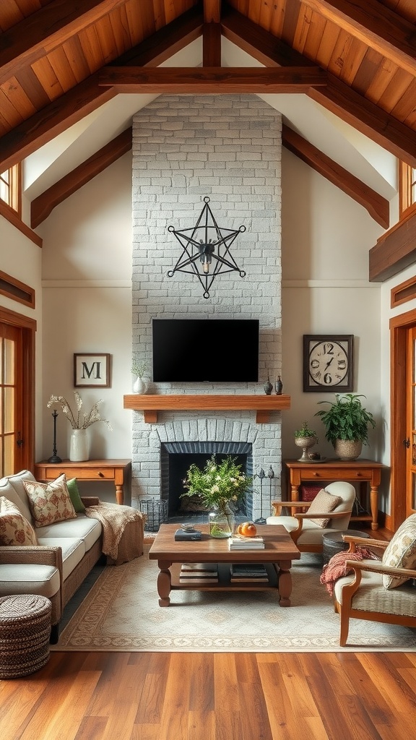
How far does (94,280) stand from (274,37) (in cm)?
311

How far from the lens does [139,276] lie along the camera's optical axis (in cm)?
642

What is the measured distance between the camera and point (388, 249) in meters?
5.93

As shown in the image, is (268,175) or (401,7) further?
(268,175)

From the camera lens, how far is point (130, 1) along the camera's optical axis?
14.4ft

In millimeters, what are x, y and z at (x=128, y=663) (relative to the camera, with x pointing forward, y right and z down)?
(3234, -433, 1587)

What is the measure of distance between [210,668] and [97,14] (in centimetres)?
388

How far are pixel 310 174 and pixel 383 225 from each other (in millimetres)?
1100

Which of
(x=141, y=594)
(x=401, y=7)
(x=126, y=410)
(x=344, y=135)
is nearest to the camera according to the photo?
(x=401, y=7)

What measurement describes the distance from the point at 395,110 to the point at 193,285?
270 cm

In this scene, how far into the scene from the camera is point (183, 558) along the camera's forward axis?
404 centimetres

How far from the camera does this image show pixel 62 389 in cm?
673

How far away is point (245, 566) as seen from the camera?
4516 millimetres

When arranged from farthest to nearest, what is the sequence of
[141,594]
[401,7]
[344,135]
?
[344,135]
[141,594]
[401,7]

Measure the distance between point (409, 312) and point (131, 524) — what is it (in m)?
3.29

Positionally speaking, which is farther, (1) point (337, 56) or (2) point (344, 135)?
(2) point (344, 135)

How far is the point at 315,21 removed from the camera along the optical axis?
426 cm

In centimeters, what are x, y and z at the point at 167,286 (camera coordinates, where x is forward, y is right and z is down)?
(642, -43, -90)

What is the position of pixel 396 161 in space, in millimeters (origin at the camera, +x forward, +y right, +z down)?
(5852, 1852, -2043)

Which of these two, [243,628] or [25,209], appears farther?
[25,209]

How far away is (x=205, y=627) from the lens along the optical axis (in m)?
3.71

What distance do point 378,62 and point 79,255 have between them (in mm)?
3775

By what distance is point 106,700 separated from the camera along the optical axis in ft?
9.34
